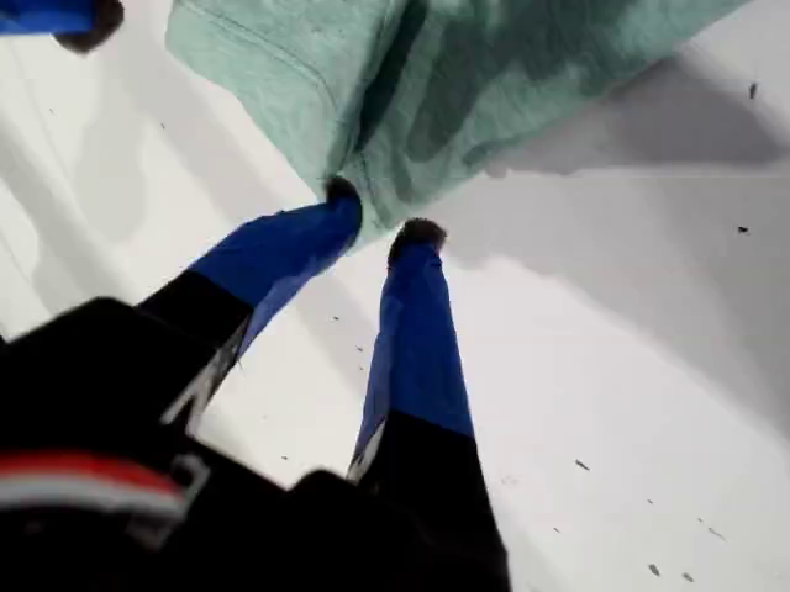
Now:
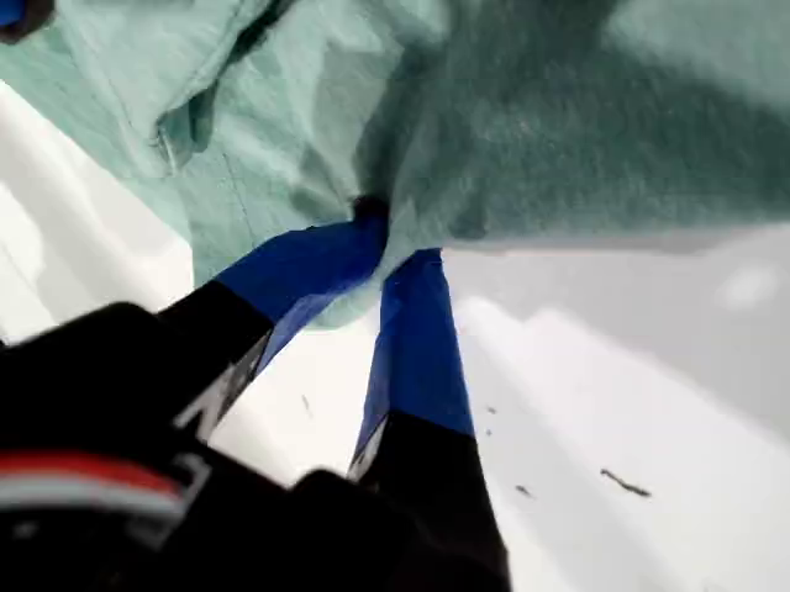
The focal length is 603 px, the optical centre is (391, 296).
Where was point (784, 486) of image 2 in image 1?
[576, 413]
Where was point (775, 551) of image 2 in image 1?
[583, 470]
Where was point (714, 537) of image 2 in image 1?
[543, 464]
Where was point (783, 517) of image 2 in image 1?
[580, 439]
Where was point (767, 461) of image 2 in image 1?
[561, 394]
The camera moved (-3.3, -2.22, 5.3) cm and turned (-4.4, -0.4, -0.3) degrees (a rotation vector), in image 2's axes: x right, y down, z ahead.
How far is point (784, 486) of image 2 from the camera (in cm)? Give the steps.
Match in image 1: (576, 413)
Lens distortion: small
With the camera's turn undone = (576, 413) rotated by (4.4, 0.4, 0.3) degrees = (578, 367)
Disparity in x = 578 - 784 = -206 px
Pixels from centre = 578 - 391 = 187 px
Depth = (focal length * move right - pixels from centre * move ahead) / disparity = (603 * (-3.3) - 187 * 5.3) / (-206) = (-1989.9 - 991.1) / (-206) = -2981 / (-206) = 14.5 cm
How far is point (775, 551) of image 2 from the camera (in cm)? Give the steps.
Match in image 1: (583, 470)
Lens distortion: small
With the camera's turn undone = (583, 470) rotated by (4.4, 0.4, 0.3) degrees = (583, 422)
Disparity in x = 583 - 775 = -192 px
Pixels from centre = 583 - 391 = 192 px
Depth = (focal length * move right - pixels from centre * move ahead) / disparity = (603 * (-3.3) - 192 * 5.3) / (-192) = (-1989.9 - 1017.6) / (-192) = -3007.5 / (-192) = 15.7 cm
